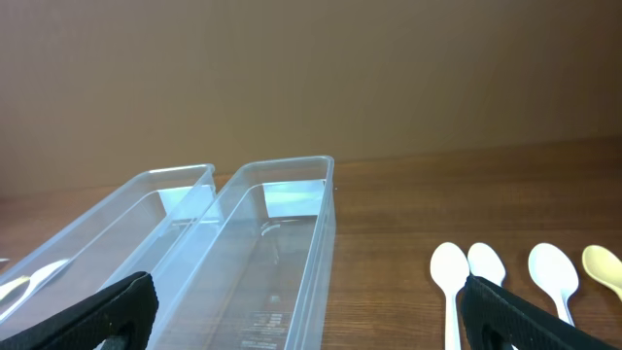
Input: For the white spoon near (x=551, y=267) to come late in a sideways sweep across the picture, which side should the sweep start on, right or left?
Output: left
Input: If the white spoon near (x=551, y=267) were slid sideways to the farther side edge of the photo, which edge would it reach, left or right?
Output: left
